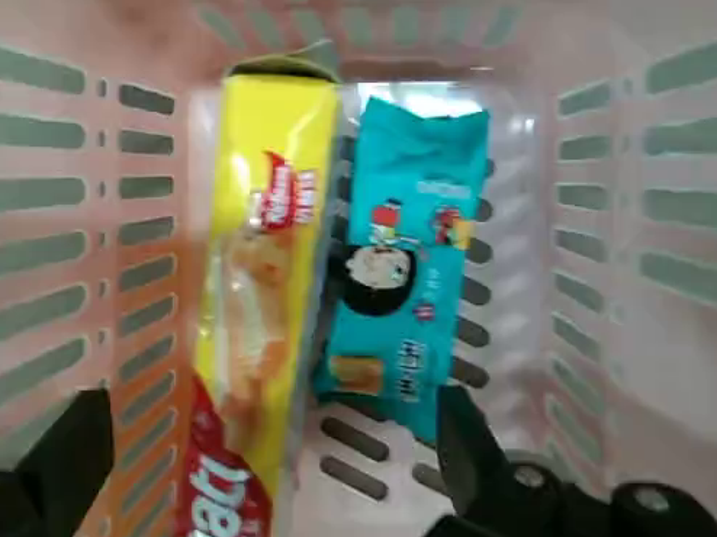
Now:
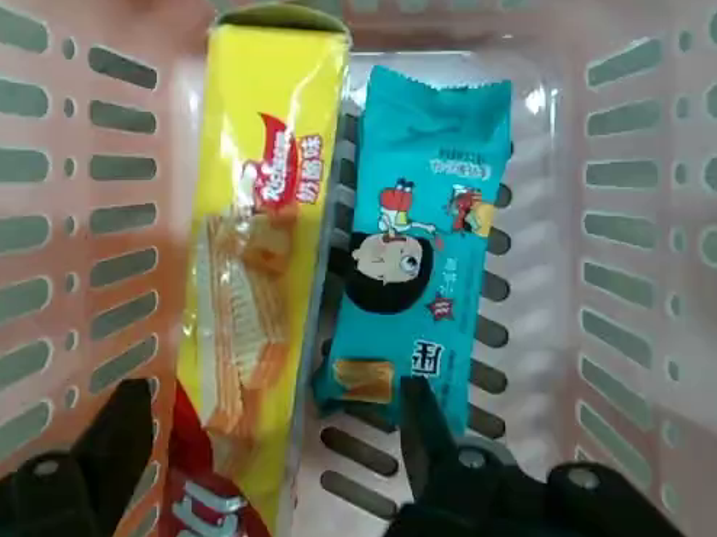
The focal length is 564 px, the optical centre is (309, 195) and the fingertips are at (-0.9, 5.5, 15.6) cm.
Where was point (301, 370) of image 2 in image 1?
[299, 365]
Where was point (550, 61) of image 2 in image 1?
[527, 91]
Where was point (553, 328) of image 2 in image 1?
[528, 330]
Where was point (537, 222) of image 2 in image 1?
[515, 235]
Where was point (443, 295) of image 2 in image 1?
[426, 300]
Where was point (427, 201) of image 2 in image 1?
[412, 217]
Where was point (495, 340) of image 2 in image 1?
[477, 340]
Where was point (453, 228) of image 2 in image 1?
[435, 241]
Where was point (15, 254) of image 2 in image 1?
[60, 265]
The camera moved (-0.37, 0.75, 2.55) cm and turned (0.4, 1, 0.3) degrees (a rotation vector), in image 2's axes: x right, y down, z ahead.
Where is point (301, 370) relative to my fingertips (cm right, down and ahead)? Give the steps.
In image 1: (299, 365)
Lens distortion: small
With the camera's turn undone = (299, 365) rotated by (-0.4, -1, -0.3) degrees = (290, 369)
Parallax in x = 290 - 301 = -11 px
Pixels from centre = 290 - 309 = -19 px
Depth = (focal length · move right - pixels from centre · move ahead) / parallax = (564 · (-0.37) - (-19) · 2.55) / (-11) = (-208.68 - (-48.45)) / (-11) = -160.23 / (-11) = 14.6 cm
Right of the camera = (x - centre x) · depth / focal length = (301 - 309) · 14.6 / 564 = -0.2 cm
Down from the camera = (y - centre y) · depth / focal length = (370 - 195) · 14.6 / 564 = 4.5 cm
Offset = (right, down, depth) - fingertips = (-0.2, 4.5, 14.6) - (-0.9, 5.5, 15.6) = (0.7, -1.0, -1.0) cm
Would closing now pinch that exact spot? maybe
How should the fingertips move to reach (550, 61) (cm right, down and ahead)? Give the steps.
In image 1: (527, 91)
Lens distortion: small
With the camera's turn undone = (527, 91) rotated by (-0.4, -1, -0.3) degrees = (515, 95)
Parallax in x = 515 - 550 = -35 px
Pixels from centre = 515 - 309 = 206 px
Depth = (focal length · move right - pixels from centre · move ahead) / parallax = (564 · (-0.37) - 206 · 2.55) / (-35) = (-208.68 - 525.3) / (-35) = -733.98 / (-35) = 21.0 cm
Right of the camera = (x - centre x) · depth / focal length = (550 - 309) · 21.0 / 564 = 9.0 cm
Down from the camera = (y - centre y) · depth / focal length = (61 - 195) · 21.0 / 564 = -5.0 cm
Offset = (right, down, depth) - fingertips = (9.0, -5.0, 21.0) - (-0.9, 5.5, 15.6) = (9.9, -10.5, 5.4) cm
Would closing now pinch that exact spot? no
